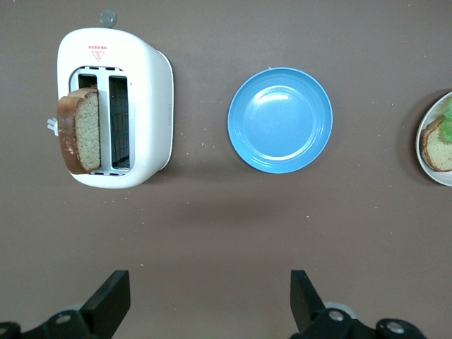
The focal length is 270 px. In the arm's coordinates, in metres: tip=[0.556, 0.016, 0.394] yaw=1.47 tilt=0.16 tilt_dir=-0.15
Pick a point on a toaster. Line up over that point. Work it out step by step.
Toaster: at (152, 92)
Going straight down, the gripper lands at: (224, 153)
Error right in the picture ≈ -0.097 m
Error up in the picture ≈ 0.115 m
Picture right, in the arm's axes = (cos(yaw), sin(yaw)) = (cos(1.47), sin(1.47)) = (0.101, 0.995)
Picture up, in the arm's axes = (-sin(yaw), cos(yaw)) = (-0.995, 0.101)
Move = error right × picture right + error up × picture up = -0.097 × (0.101, 0.995) + 0.115 × (-0.995, 0.101) = (-0.124, -0.085) m
Target = tip + move = (0.556, 0.016) + (-0.124, -0.085) = (0.432, -0.069) m
Distance to move = √((-0.124)² + (-0.085)²) = 0.150 m
Already lined up (within 0.02 m)? 0.150 ≥ 0.02, so no
